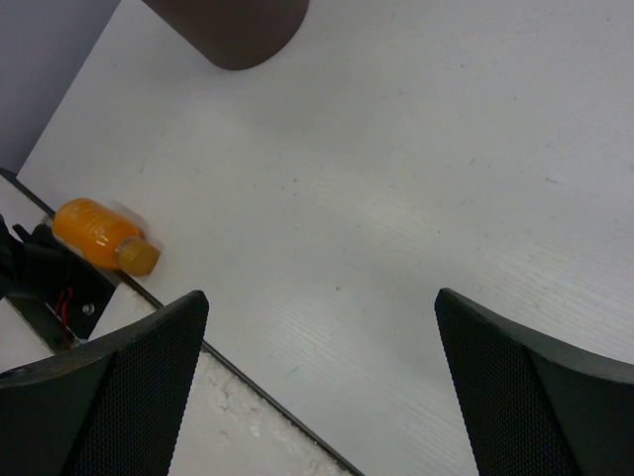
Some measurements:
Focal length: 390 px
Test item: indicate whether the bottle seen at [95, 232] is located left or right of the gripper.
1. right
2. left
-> 2. left
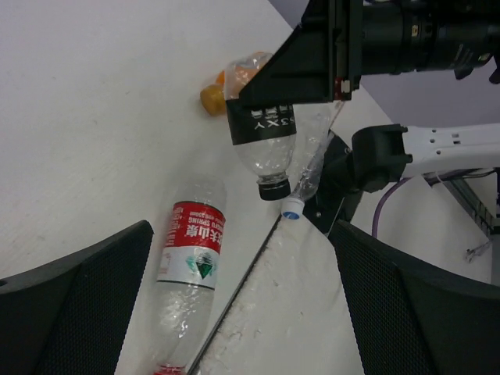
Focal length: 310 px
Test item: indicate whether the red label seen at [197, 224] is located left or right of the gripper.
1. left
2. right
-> 1. left
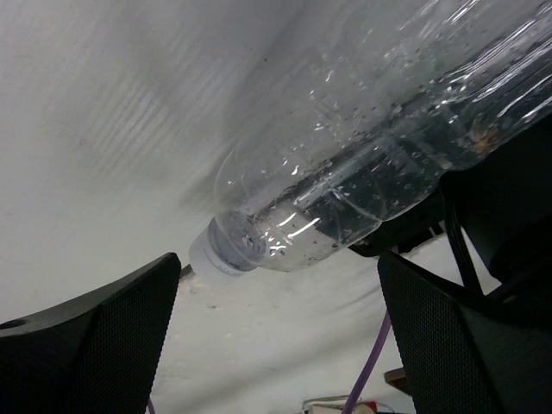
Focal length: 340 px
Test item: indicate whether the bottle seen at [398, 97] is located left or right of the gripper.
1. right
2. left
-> 1. right
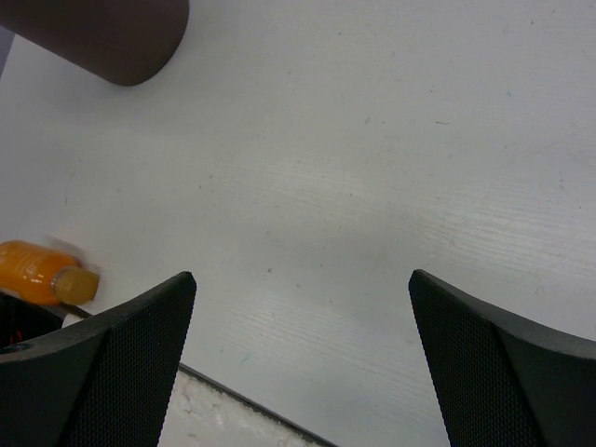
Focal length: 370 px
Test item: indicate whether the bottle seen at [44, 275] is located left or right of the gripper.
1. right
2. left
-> 2. left
